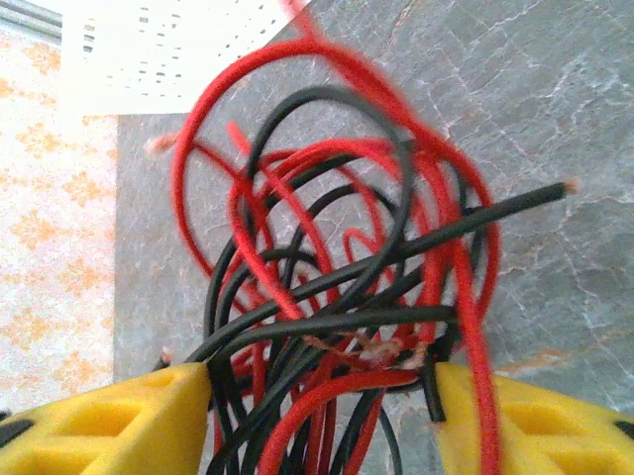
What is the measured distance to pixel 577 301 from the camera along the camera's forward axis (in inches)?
4.88

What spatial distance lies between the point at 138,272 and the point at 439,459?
41.6cm

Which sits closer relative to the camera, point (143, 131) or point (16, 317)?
point (143, 131)

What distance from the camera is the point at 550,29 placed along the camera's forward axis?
0.135m

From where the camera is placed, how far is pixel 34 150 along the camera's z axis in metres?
0.586

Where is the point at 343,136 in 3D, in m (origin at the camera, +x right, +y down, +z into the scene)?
(0.012, -0.054, 0.212)

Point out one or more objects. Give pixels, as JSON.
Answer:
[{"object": "cables", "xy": [337, 257]}]

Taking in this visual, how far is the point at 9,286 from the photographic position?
0.537 metres

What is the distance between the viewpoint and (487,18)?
153mm

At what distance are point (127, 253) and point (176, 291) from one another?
0.182 m

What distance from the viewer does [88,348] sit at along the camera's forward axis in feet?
1.921

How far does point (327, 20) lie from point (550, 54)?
13.7 centimetres

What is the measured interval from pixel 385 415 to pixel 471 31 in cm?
16.9

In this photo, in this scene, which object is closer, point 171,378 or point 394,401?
point 171,378

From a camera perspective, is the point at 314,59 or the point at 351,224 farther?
the point at 314,59

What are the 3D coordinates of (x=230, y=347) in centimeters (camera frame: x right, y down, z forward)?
(-2.1, 2.6, 8.9)

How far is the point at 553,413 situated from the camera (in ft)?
0.228

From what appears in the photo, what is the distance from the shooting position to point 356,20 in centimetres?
21.0
